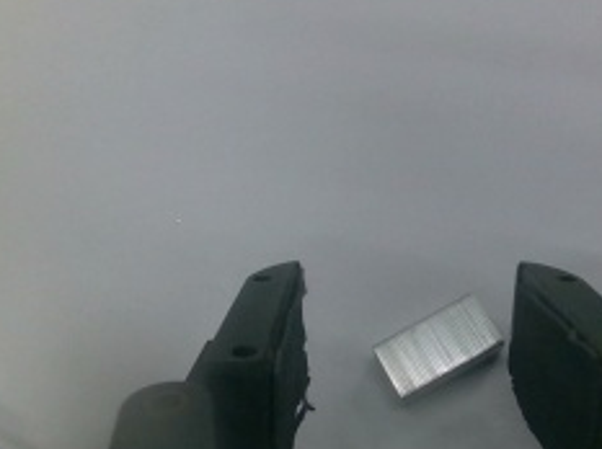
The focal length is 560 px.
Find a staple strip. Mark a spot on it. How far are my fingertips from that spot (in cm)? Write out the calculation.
Where the fingertips would meet: at (402, 303), depth: about 11.2 cm
Staple strip: at (437, 344), depth: about 11.3 cm
Ahead = object depth - fingertip depth = 11.3 - 11.2 = 0.1 cm
Right of the fingertips: about 0.7 cm
Down from the fingertips: about 0.8 cm
Distance = sqrt(ahead^2 + right^2 + down^2) = sqrt(0.1^2 + 0.7^2 + 0.8^2) = 1.1 cm
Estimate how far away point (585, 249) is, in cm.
12.5
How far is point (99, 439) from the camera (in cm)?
11.9
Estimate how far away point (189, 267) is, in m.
0.134
